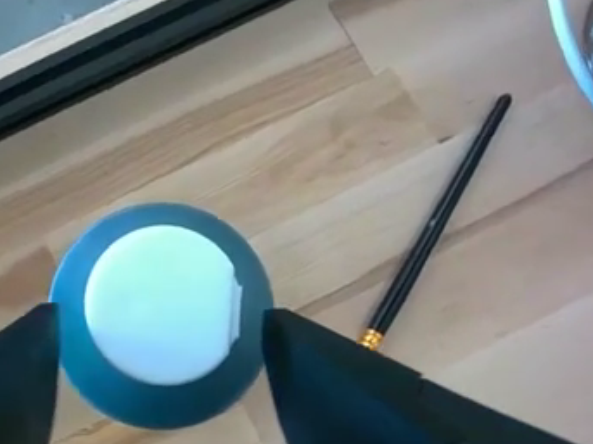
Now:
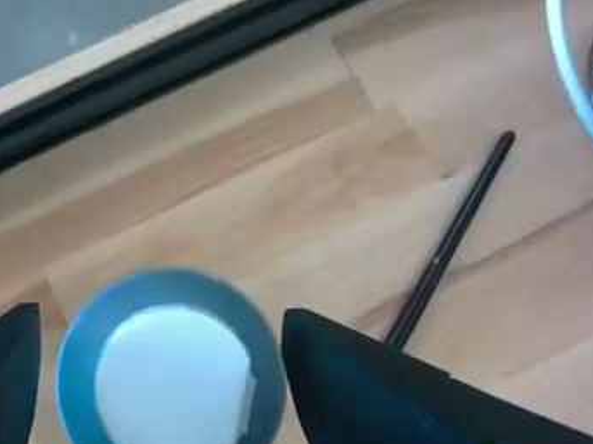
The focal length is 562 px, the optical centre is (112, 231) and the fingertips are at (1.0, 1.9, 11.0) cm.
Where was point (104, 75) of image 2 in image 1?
[100, 40]
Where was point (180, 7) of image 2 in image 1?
out of view
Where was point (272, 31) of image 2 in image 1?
out of view
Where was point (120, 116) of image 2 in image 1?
[115, 84]
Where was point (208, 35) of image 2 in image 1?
[206, 0]
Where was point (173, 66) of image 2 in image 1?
[170, 32]
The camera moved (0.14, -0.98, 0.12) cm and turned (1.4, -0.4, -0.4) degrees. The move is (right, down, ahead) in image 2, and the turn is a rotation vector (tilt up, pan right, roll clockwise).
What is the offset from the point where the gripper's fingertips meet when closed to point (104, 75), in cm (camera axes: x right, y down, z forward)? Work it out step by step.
Match in image 1: (100, 40)
Lens distortion: small
Corrected for the turn = (100, 40) rotated by (-1.4, 0.4, 0.4) degrees = (105, 55)
Parallax in y = 55 - 75 = -20 px
Pixels from centre = 55 - 231 = -176 px
Depth = (focal length * move down - pixels from centre * move ahead) / parallax = (562 * (-0.98) - (-176) * 0.12) / (-20) = (-550.76 - (-21.12)) / (-20) = -529.64 / (-20) = 26.5 cm
Right of the camera = (x - centre x) * depth / focal length = (104 - 112) * 26.5 / 562 = -0.4 cm
Down from the camera = (y - centre y) * depth / focal length = (75 - 231) * 26.5 / 562 = -7.4 cm
Offset = (right, down, depth) - fingertips = (-0.4, -7.4, 26.5) - (1.0, 1.9, 11.0) = (-1.4, -9.3, 15.5) cm
Between the fingers? no
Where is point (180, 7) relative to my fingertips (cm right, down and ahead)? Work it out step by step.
Match in image 1: out of view, so can't triangulate
Depth by eye: about 27.9 cm
Right of the camera = (x - centre x) * depth / focal length = (180 - 112) * 27.9 / 562 = 3.4 cm
Down from the camera = (y - centre y) * depth / focal length = (7 - 231) * 27.9 / 562 = -11.1 cm
Offset = (right, down, depth) - fingertips = (3.4, -11.1, 27.9) - (1.0, 1.9, 11.0) = (2.4, -13.0, 16.9) cm
Between the fingers? no
